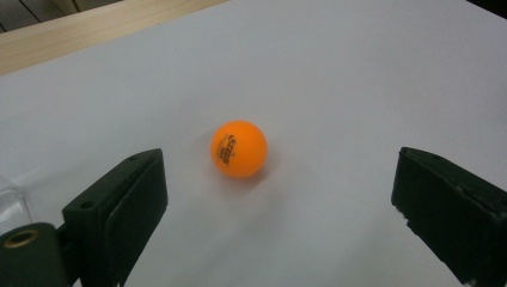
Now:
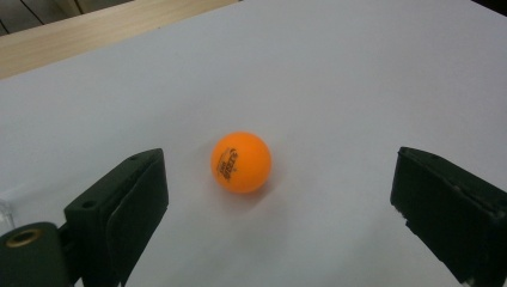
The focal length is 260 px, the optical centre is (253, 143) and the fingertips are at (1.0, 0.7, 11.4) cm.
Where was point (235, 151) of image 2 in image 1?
[234, 138]
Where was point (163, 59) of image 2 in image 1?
[163, 54]
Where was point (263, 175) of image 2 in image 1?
[260, 161]
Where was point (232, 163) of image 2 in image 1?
[230, 148]
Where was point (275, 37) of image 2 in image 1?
[272, 34]
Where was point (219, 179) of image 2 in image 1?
[218, 164]
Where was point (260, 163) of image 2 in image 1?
[256, 150]
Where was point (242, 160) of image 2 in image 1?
[239, 147]
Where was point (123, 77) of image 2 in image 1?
[124, 71]
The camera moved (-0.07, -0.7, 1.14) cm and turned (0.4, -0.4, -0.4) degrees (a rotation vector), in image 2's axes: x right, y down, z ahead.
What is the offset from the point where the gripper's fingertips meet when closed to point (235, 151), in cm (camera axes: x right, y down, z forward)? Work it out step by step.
Match in image 1: (234, 138)
Lens distortion: small
Without the rotation = (234, 138) rotated by (-0.4, 0.4, 0.4) degrees = (236, 140)
Disparity in y = 140 − 151 = -11 px
Pixels from centre = 140 − 143 = -3 px
Depth = (focal length × move down − pixels from centre × move ahead) / disparity = (260 × (-0.7) − (-3) × 1.14) / (-11) = (-182 − (-3.42)) / (-11) = -178.58 / (-11) = 16.2 cm
Right of the camera = (x − centre x) × depth / focal length = (235 − 253) × 16.2 / 260 = -1.1 cm
Down from the camera = (y − centre y) × depth / focal length = (151 − 143) × 16.2 / 260 = 0.5 cm
From the fingertips = (right, down, depth) − fingertips = (-1.1, 0.5, 16.2) − (1.0, 0.7, 11.4) = (-2.1, -0.2, 4.8) cm
Between the fingers? no
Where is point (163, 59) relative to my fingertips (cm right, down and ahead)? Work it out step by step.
Match in image 1: (163, 54)
Lens distortion: small
Without the rotation = (163, 54) rotated by (-0.4, 0.4, 0.4) degrees = (166, 56)
Disparity in x = 166 − 163 = 3 px, too small to triangulate
Depth by eye ≈ 25.0 cm
Right of the camera ≈ -8.8 cm
Down from the camera ≈ -8.2 cm
From the fingertips = (right, down, depth) − fingertips = (-8.8, -8.2, 25.0) − (1.0, 0.7, 11.4) = (-9.8, -8.9, 13.6) cm
Between the fingers? no
